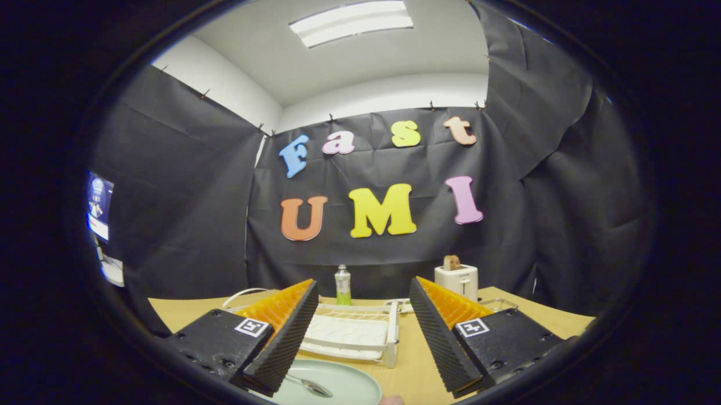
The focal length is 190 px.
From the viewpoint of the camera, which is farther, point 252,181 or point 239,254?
point 252,181

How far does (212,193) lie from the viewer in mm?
843

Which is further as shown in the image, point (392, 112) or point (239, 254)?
point (392, 112)

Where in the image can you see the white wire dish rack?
(353,336)

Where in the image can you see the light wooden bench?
(417, 365)

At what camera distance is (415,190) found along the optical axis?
39.53 inches

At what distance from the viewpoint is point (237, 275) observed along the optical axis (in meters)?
0.830

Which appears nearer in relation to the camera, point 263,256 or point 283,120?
point 263,256

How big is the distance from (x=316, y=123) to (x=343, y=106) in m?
0.496

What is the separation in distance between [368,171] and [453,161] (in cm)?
52.8

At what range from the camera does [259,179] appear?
3.855ft

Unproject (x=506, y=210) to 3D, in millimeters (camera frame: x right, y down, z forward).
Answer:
(834, 41, 827)

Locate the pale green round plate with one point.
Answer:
[353,389]

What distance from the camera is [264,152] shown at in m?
1.284

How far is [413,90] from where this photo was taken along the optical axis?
143.6 centimetres

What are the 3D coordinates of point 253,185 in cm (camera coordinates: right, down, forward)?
(-75.5, -14.7, 116.4)

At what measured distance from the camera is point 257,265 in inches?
37.31

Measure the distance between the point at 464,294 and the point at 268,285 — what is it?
1.015 meters

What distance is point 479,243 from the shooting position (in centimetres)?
82.3

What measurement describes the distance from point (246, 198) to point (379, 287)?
1041 millimetres
